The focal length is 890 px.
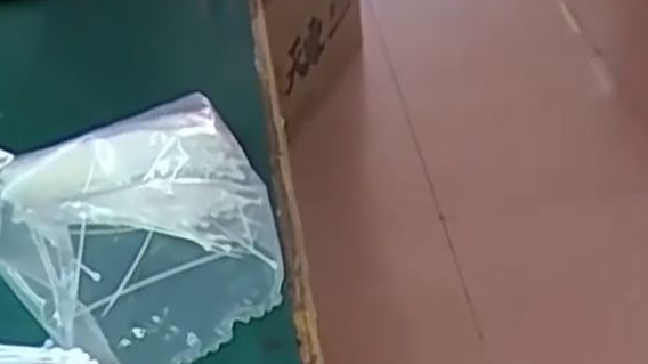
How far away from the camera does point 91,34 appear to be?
0.864m

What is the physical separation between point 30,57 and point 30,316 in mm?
433

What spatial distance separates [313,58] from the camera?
1.845 metres

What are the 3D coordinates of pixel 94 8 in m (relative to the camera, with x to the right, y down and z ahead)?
(-0.213, -0.161, 0.846)

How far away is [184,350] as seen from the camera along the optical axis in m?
0.495

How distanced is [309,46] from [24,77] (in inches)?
37.01

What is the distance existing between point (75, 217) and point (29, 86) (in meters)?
0.367

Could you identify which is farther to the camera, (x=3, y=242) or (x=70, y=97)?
(x=70, y=97)

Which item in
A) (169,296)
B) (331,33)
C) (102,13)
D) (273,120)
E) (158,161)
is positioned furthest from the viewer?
(331,33)

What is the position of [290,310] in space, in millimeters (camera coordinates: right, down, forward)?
(-20, 75, 521)

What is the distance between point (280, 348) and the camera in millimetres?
501

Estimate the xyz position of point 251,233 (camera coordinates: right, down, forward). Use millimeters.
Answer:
(-45, 32, 556)

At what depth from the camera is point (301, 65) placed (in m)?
1.843

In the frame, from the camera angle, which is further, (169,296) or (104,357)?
(169,296)

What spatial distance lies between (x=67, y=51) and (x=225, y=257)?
0.426 meters

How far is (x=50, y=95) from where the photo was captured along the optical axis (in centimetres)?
91.4

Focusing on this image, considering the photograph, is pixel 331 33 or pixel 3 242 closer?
pixel 3 242

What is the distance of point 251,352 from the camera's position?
1.637 ft

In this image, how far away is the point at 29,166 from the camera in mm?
602

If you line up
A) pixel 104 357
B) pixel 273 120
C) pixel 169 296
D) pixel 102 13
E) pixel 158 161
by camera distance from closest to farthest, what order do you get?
pixel 104 357 < pixel 169 296 < pixel 158 161 < pixel 273 120 < pixel 102 13

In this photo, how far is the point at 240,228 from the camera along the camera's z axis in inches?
22.03

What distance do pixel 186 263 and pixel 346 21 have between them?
1460mm
